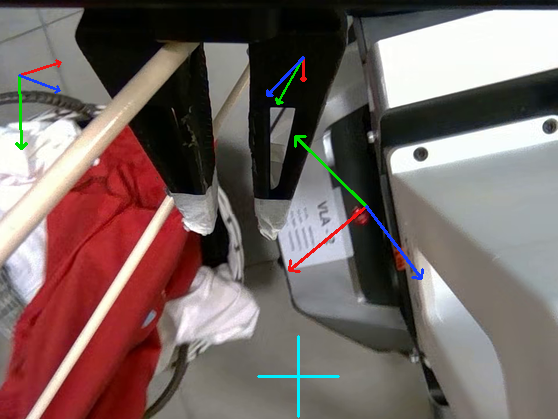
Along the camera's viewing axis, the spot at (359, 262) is 21.6 inches out.
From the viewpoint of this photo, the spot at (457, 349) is 9.9 inches away.
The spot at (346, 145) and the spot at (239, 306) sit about 9.9 inches from each other.
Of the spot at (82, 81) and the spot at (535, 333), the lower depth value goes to the spot at (535, 333).
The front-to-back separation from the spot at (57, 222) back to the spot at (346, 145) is 3.7 inches.
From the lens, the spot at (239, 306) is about 18.4 inches away.
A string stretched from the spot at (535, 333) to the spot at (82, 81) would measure 33.9 inches.
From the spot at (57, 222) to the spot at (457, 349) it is 16.2 inches.
